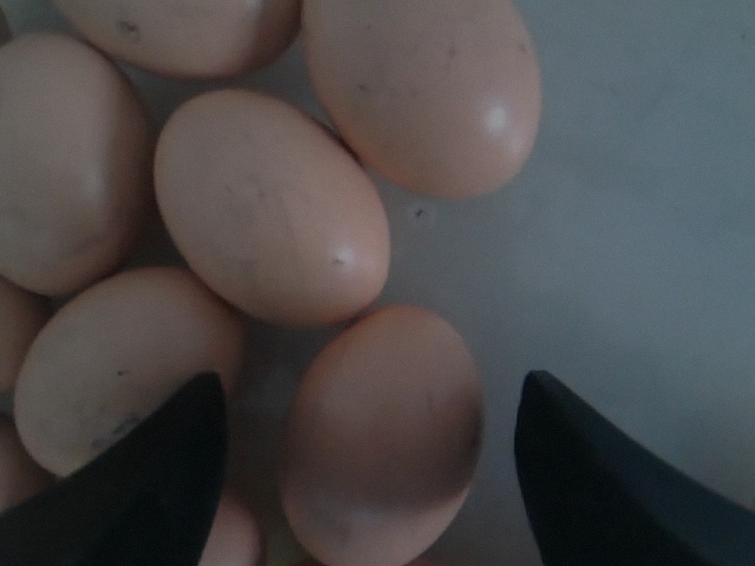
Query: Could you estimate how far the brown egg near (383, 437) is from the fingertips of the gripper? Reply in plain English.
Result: The brown egg near (383, 437) lies roughly 0.5 in from the fingertips.
